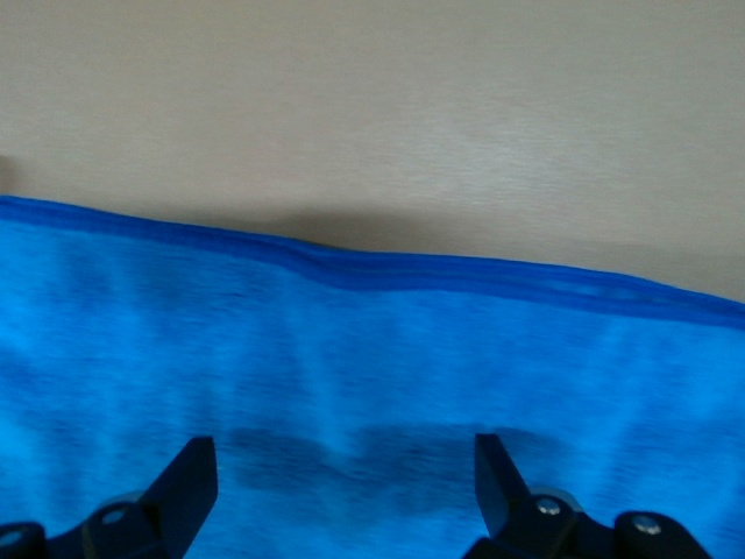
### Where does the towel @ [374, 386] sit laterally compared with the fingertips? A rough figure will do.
right: 1 centimeter

